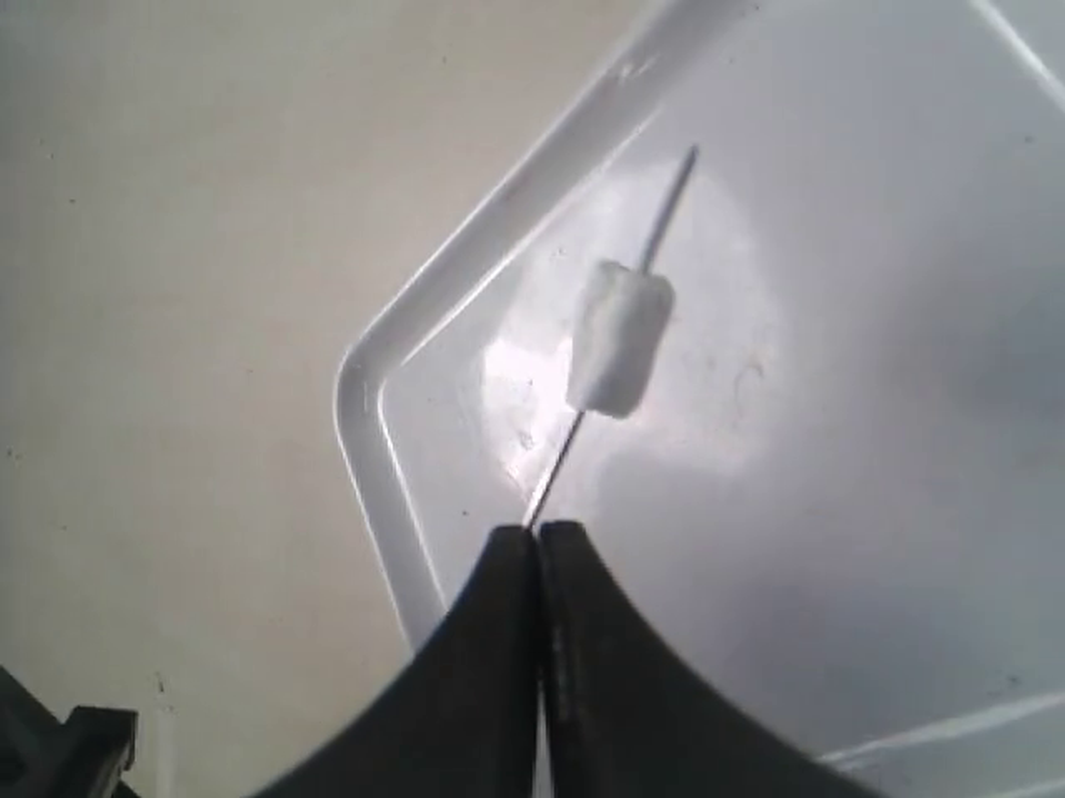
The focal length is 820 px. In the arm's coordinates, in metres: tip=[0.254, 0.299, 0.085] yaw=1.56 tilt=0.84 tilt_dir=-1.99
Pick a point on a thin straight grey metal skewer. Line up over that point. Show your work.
Thin straight grey metal skewer: pixel (668, 211)
Spot straight below the gripper: (833, 501)
Offset right in the picture ≈ -0.050 m
Offset up in the picture ≈ 0.070 m
Picture right, in the arm's axes = (cos(yaw), sin(yaw)) = (cos(1.56), sin(1.56)) = (0.011, 1.000)
Picture up, in the arm's axes = (-sin(yaw), cos(yaw)) = (-1.000, 0.011)
Move = offset right * picture right + offset up * picture up = -0.050 * (0.011, 1.000) + 0.070 * (-1.000, 0.011) = (-0.071, -0.049) m
Target = tip + move = (0.254, 0.299) + (-0.071, -0.049) = (0.183, 0.250) m
Length of the move = sqrt((-0.071)^2 + (-0.049)^2) = 0.086 m
Lined up to begin with (within 0.02 m)? 0.086 >= 0.02, so no
